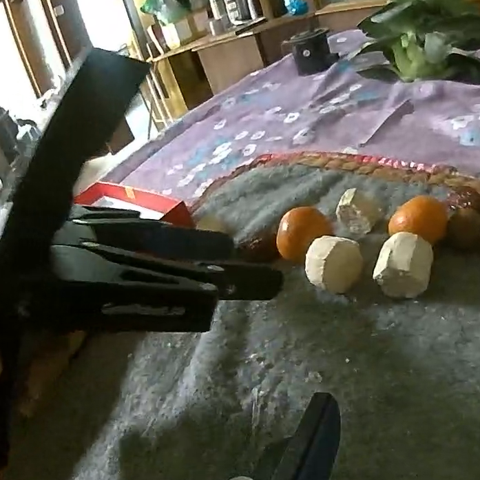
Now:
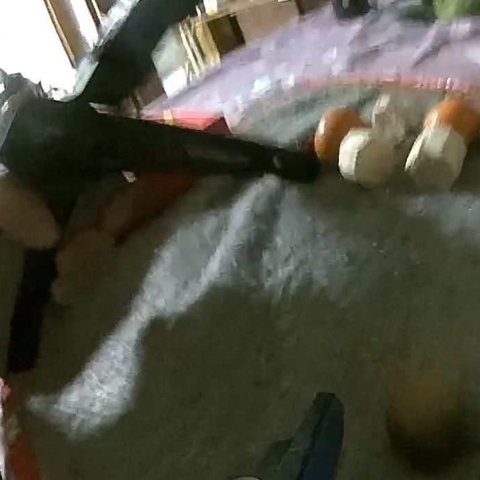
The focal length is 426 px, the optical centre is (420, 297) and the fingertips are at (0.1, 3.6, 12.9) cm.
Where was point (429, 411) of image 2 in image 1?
out of view
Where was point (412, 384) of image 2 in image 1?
out of view
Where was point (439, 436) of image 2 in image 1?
out of view
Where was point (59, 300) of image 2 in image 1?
[24, 411]
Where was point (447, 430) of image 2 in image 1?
out of view
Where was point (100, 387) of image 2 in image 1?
out of view
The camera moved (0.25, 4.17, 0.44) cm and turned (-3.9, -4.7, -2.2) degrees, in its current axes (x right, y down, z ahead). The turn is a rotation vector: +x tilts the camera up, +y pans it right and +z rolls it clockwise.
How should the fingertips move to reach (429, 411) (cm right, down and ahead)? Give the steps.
Same point in image 1: out of view, so can't triangulate
Estimated depth ≈ 12.5 cm
Right of the camera = (x - centre x) * depth / focal length = (429 - 420) * 12.5 / 426 = 0.3 cm
Down from the camera = (y - centre y) * depth / focal length = (411 - 297) * 12.5 / 426 = 3.3 cm
Offset = (right, down, depth) - fingertips = (0.3, 3.3, 12.5) - (0.1, 3.6, 12.9) = (0.2, -0.3, -0.4) cm
Is that point where the fingertips would close? yes
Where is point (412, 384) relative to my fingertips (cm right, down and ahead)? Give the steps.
Same point in image 1: out of view, so can't triangulate
Estimated depth ≈ 13.4 cm
Right of the camera = (x - centre x) * depth / focal length = (412 - 420) * 13.4 / 426 = -0.3 cm
Down from the camera = (y - centre y) * depth / focal length = (384 - 297) * 13.4 / 426 = 2.7 cm
Offset = (right, down, depth) - fingertips = (-0.3, 2.7, 13.4) - (0.1, 3.6, 12.9) = (-0.4, -0.9, 0.5) cm
Is that point where the fingertips would close? maybe
